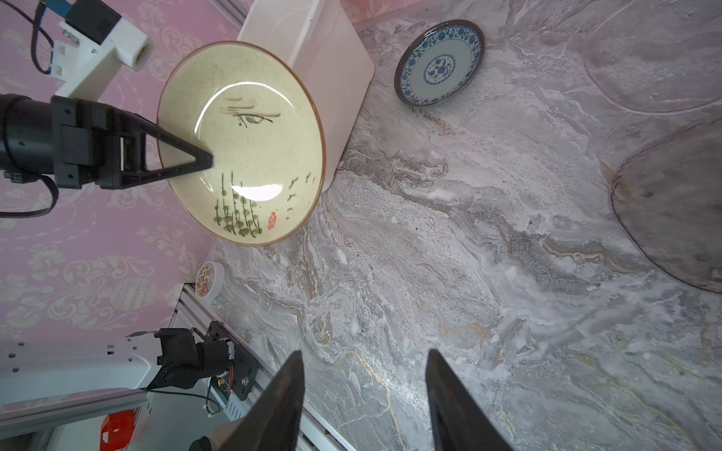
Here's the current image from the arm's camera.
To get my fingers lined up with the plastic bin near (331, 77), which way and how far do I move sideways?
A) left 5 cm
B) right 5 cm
A)
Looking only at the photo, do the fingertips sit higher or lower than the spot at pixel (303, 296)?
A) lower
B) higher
A)
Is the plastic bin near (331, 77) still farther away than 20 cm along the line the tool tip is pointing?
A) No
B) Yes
B)
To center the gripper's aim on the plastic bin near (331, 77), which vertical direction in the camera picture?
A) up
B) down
A)
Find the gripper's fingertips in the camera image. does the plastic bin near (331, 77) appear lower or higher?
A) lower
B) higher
B)
